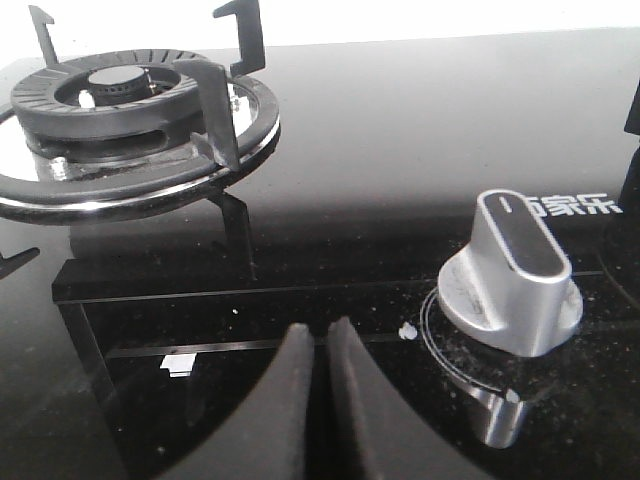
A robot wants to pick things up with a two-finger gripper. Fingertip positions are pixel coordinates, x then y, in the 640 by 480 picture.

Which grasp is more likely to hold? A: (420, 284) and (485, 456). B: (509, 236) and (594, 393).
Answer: B

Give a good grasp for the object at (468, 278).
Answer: [[411, 270], [582, 301]]

